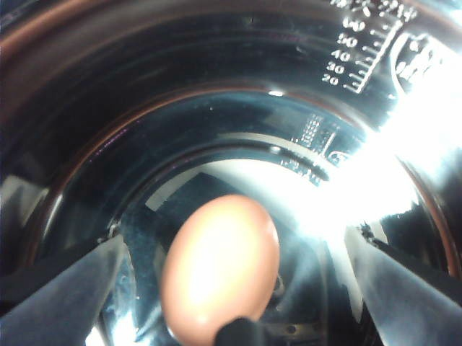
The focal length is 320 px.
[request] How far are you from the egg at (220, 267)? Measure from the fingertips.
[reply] That's about 29 mm.
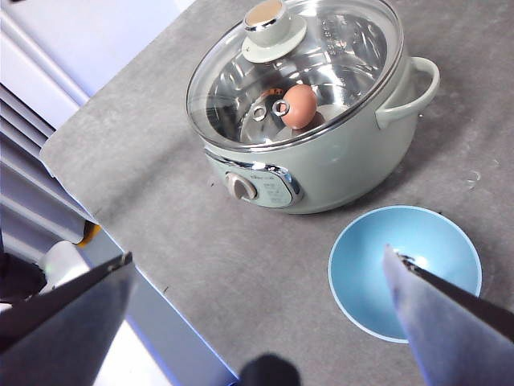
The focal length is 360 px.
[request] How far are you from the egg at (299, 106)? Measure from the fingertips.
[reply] That's about 309 mm.
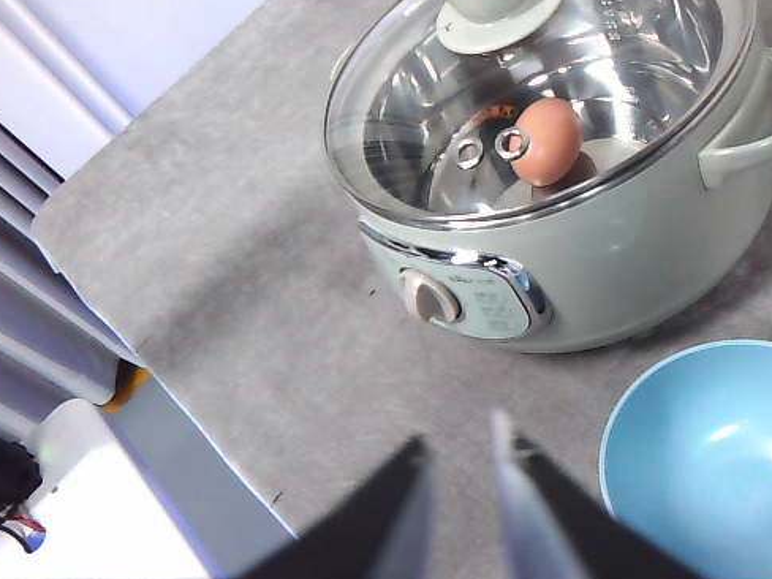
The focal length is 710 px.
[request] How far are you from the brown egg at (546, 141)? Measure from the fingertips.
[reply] That's about 308 mm.
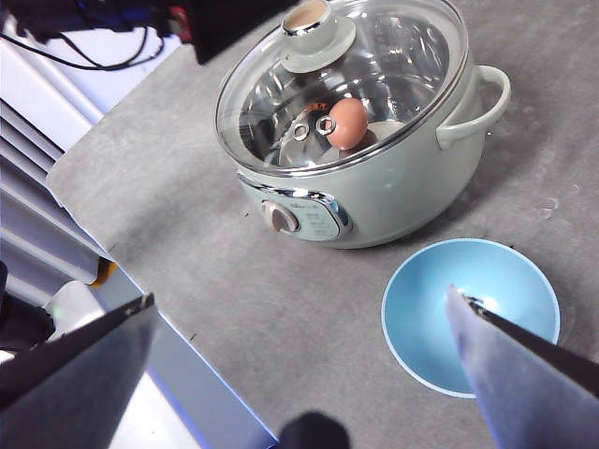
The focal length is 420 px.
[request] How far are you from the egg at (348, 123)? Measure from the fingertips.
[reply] That's about 310 mm.
